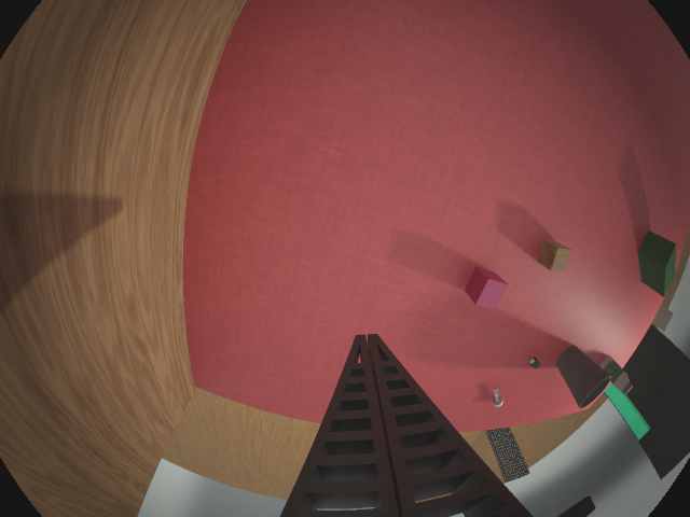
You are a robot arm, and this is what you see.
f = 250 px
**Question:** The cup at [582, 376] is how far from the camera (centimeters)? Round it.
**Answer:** Roughly 23 centimeters

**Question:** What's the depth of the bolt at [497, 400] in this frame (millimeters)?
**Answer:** Roughly 308 millimeters

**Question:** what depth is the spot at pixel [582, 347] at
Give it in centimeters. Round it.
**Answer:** Roughly 30 centimeters

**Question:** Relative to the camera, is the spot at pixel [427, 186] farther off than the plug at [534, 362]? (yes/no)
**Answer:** No

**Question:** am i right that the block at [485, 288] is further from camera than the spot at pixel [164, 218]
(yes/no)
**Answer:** Yes

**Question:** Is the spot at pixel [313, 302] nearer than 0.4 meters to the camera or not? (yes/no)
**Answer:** Yes

